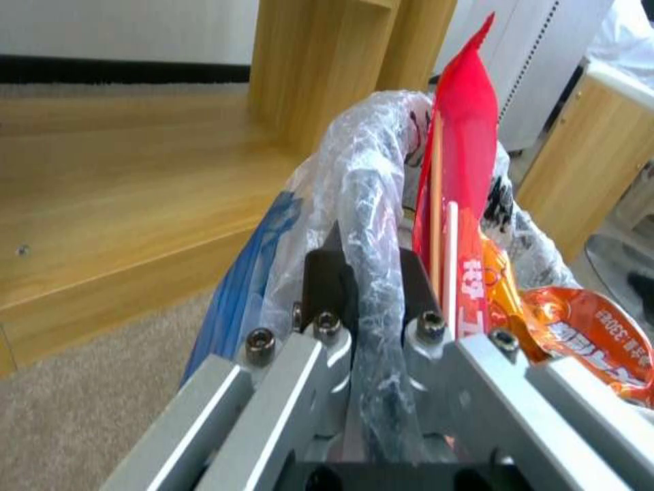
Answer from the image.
<question>Is point (45, 333) less than 1 meter out from the lens? (yes/no)</question>
<answer>yes</answer>
<question>Please determine whether point (146, 134) is closer to the camera than point (537, 419). (yes/no)</question>
<answer>no</answer>
<question>Estimate the distance from the camera to point (548, 68).</question>
<answer>approx. 1.370 meters</answer>
<question>Is point (178, 457) farther from the camera than point (370, 50)? (yes/no)</question>
<answer>no</answer>
<question>So how far is point (45, 333) from point (537, 419)?</question>
<answer>approx. 0.568 meters</answer>
